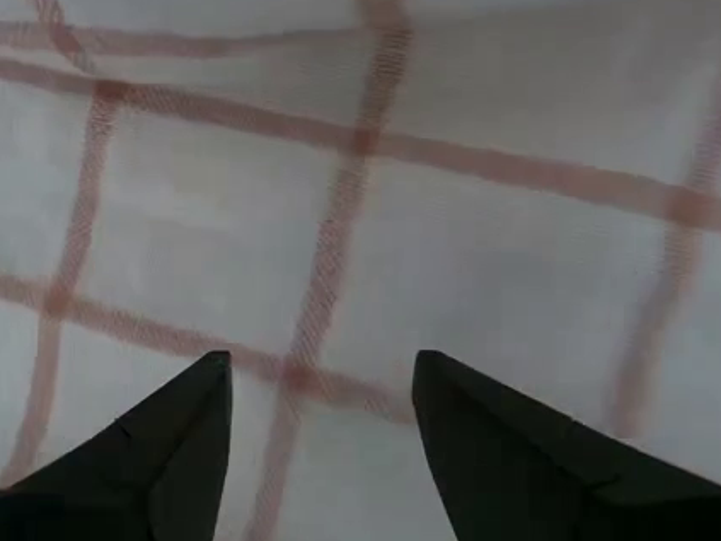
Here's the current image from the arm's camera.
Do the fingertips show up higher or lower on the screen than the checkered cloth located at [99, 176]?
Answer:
lower
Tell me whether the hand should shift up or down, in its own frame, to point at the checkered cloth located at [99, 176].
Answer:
up
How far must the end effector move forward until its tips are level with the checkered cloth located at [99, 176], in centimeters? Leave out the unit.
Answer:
4.6
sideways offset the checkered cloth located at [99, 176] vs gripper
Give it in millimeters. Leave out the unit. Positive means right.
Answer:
-57
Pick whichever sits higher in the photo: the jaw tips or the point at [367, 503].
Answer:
the jaw tips
